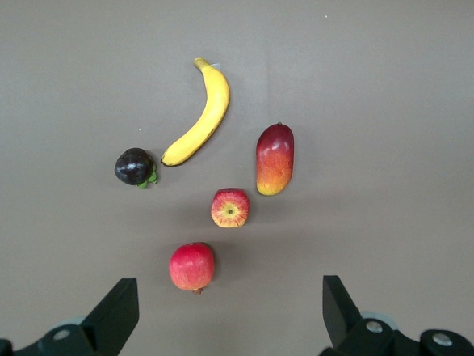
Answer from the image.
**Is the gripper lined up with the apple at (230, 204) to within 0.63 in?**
no

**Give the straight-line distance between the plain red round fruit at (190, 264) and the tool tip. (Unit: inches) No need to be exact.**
roughly 15 in

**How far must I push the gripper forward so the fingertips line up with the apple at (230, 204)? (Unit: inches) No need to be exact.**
roughly 13 in

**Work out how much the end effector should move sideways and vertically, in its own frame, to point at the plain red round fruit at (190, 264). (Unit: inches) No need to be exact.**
left by 4 in / down by 5 in

